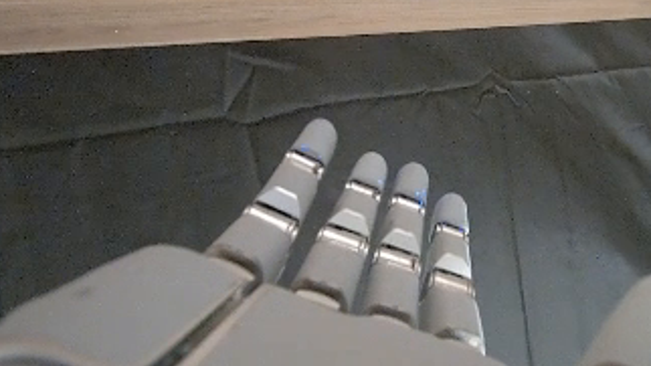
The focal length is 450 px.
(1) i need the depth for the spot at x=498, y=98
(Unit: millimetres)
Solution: Approx. 702 millimetres.
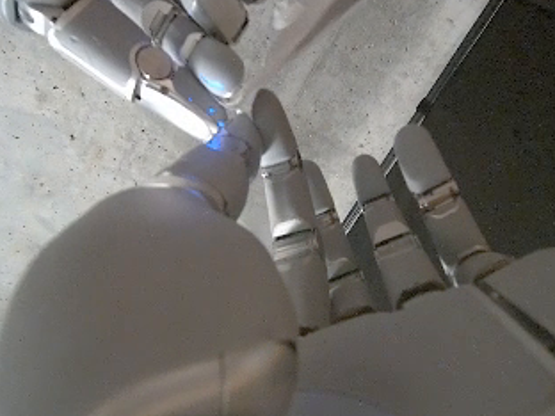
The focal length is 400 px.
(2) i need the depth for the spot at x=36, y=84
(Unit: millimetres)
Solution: Approx. 723 millimetres.
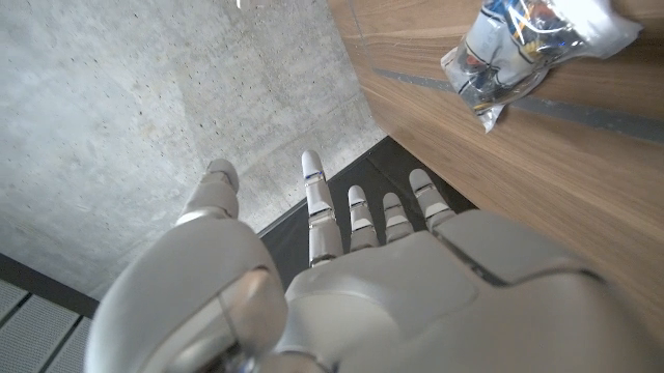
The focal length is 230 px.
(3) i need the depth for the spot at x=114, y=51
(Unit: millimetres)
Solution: Approx. 708 millimetres.
